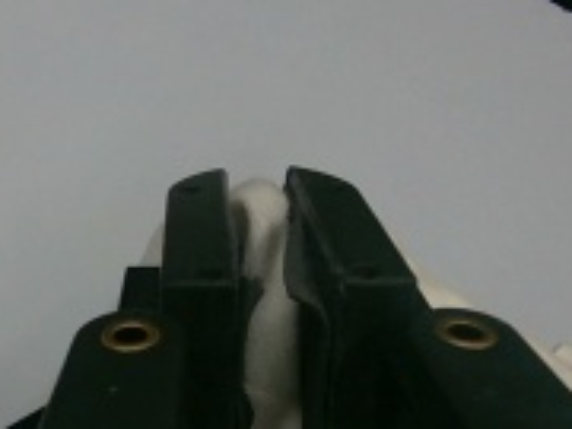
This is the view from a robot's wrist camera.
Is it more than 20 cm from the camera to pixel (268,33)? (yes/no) Yes
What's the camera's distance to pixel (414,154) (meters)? 0.285 m, roughly.
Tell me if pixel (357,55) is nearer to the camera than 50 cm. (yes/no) Yes
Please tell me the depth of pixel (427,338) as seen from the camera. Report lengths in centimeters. The depth is 7.6 cm.
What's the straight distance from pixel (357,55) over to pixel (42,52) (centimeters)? I'd say 13.7 cm.
